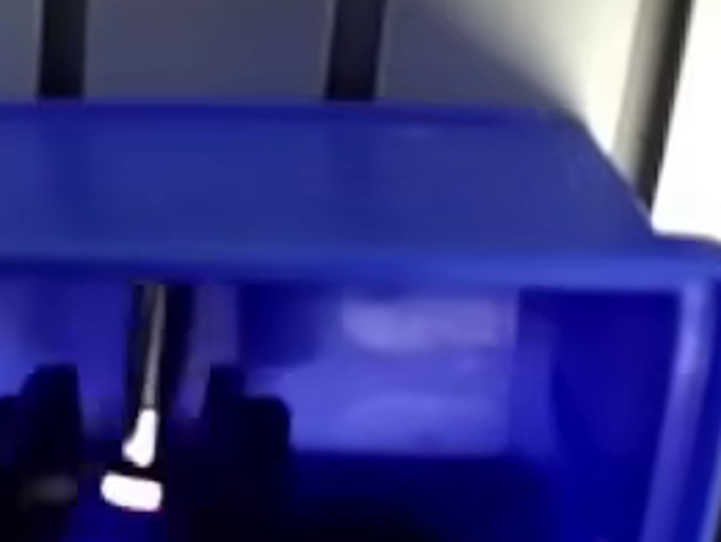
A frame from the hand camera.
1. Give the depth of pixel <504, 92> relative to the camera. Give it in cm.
17.4 centimetres
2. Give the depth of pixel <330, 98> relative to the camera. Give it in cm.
17.8 centimetres
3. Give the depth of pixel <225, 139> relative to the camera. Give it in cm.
15.6 centimetres
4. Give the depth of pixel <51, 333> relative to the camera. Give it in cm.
19.2 centimetres
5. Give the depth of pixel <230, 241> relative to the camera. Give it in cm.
11.3 centimetres
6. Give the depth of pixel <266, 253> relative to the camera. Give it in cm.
11.2 centimetres
